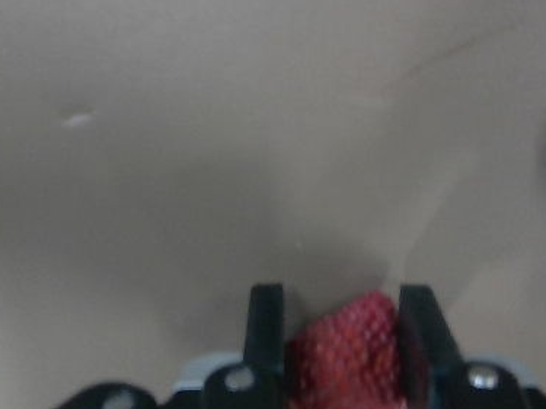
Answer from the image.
Input: From the strawberry at (351, 374), how far is the spot at pixel (265, 352)? (in centimetres) A rough figure will do. Say it as you would aloud.
Output: Two centimetres.
Input: From the spot at pixel (77, 400), how far is the spot at pixel (114, 77)? (in centimetres) A rough figure will do. Say it as you would aloud.
Output: Nine centimetres.
Input: From the spot at pixel (463, 92), how far is the spot at pixel (143, 344)? (in centimetres) A rough figure will do. Say it as you would aloud.
Output: Eleven centimetres.
Input: From the spot at pixel (70, 345), how far is the spot at pixel (438, 217)? (in centimetres) A rough figure will do. Say it as you would aloud.
Output: Eleven centimetres.
Input: camera to the spot at pixel (438, 217) distance pls
(in centimetres) A rough figure will do. Say it as you would aloud.
Output: Eighteen centimetres.
Input: Say which is nearer to the lens: the spot at pixel (265, 352) or the spot at pixel (77, 400).
Output: The spot at pixel (77, 400).
Input: Estimate depth: the spot at pixel (114, 77). (in centimetres) A rough figure will do. Say it as you would aloud.
Output: Seventeen centimetres.
